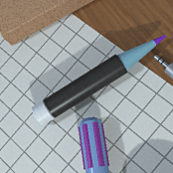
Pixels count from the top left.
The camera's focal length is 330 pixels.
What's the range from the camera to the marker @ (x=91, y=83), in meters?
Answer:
The marker @ (x=91, y=83) sits about 0.252 meters away.
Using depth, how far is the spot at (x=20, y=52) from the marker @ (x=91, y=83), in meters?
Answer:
About 0.079 meters apart.
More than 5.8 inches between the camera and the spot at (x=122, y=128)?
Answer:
Yes.
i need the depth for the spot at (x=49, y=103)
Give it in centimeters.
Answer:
Maybe 25.4 centimeters.
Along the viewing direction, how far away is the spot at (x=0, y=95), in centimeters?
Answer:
That's 28.4 centimeters.
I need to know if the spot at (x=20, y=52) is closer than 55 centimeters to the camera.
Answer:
Yes.
